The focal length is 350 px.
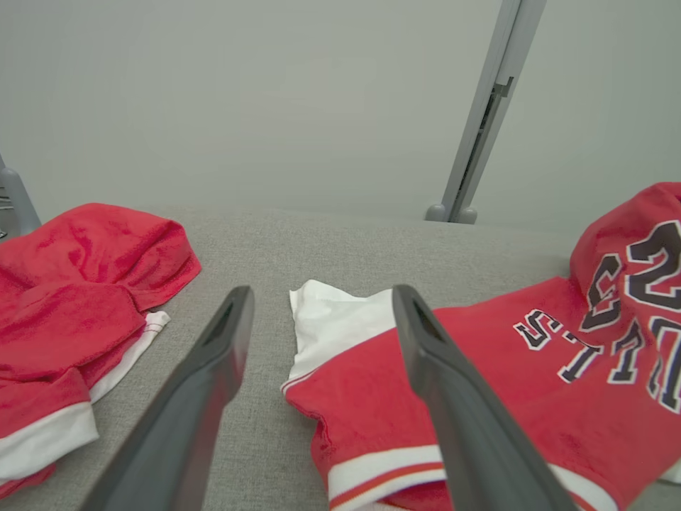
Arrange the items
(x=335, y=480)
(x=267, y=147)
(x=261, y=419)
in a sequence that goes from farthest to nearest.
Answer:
(x=267, y=147)
(x=261, y=419)
(x=335, y=480)

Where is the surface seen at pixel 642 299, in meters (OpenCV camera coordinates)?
(0.200, 0.029, 0.227)

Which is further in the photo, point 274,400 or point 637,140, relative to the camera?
point 637,140

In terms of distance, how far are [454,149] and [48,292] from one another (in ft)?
2.29

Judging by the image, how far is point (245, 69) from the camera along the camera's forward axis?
63.4 cm

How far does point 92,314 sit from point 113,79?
0.61 m

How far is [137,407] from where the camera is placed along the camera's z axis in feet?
0.67

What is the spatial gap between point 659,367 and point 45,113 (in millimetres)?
970

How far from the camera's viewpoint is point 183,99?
26.02 inches

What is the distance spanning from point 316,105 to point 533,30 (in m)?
0.39

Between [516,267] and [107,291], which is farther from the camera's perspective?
[516,267]

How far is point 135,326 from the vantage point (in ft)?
0.76

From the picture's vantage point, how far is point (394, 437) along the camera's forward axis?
0.522 feet

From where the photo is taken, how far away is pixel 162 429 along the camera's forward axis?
0.06 m

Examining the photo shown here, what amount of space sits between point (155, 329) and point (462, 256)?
302 millimetres

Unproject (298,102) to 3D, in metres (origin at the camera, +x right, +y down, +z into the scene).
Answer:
(-0.080, -0.290, 0.668)

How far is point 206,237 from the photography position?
0.37m

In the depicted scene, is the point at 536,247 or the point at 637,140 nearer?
the point at 536,247

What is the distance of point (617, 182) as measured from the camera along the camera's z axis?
0.75 m

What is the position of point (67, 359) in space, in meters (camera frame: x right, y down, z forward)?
(-0.157, 0.060, 0.189)

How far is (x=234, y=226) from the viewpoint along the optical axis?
0.40 meters

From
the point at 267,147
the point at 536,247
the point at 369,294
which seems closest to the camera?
the point at 369,294

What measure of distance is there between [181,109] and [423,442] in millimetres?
722
